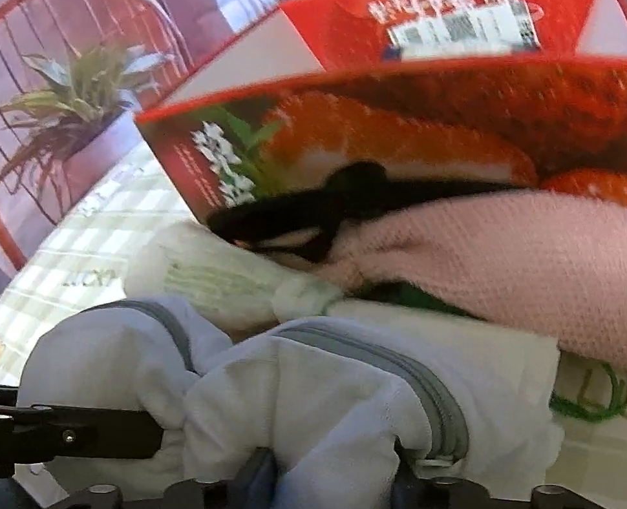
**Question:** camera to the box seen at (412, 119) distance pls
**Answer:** Approx. 22 centimeters.

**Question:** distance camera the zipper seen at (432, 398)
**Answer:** Approx. 11 centimeters.

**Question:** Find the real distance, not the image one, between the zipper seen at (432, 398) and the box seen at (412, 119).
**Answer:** Approx. 15 centimeters.

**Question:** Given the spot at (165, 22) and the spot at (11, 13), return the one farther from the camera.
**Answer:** The spot at (165, 22).

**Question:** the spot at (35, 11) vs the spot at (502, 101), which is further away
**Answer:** The spot at (35, 11).

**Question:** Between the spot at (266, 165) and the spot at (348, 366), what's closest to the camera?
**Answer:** The spot at (348, 366).

